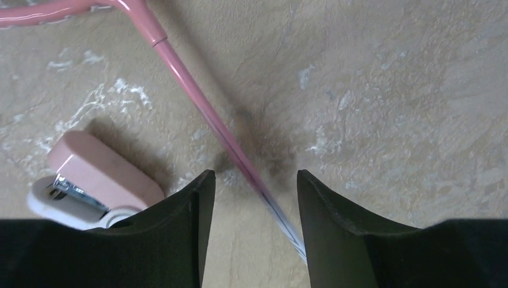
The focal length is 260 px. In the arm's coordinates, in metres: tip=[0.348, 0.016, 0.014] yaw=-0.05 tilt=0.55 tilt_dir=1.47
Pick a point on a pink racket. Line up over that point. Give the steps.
Pink racket: pixel (29, 14)
Spot straight below the gripper: (255, 169)
Error right in the picture ≈ -0.105 m
Error up in the picture ≈ 0.083 m
Picture right, in the arm's axes = (cos(yaw), sin(yaw)) = (cos(-0.05), sin(-0.05)) = (0.999, -0.050)
Picture up, in the arm's axes = (-sin(yaw), cos(yaw)) = (0.050, 0.999)
Move = error right × picture right + error up × picture up = -0.105 × (0.999, -0.050) + 0.083 × (0.050, 0.999) = (-0.101, 0.088) m
New position = tip + move = (0.348, 0.016) + (-0.101, 0.088) = (0.247, 0.104) m
Distance to move = √((-0.101)² + 0.088²) = 0.134 m
Lined up before the move (within 0.02 m)? 0.134 ≥ 0.02, so no
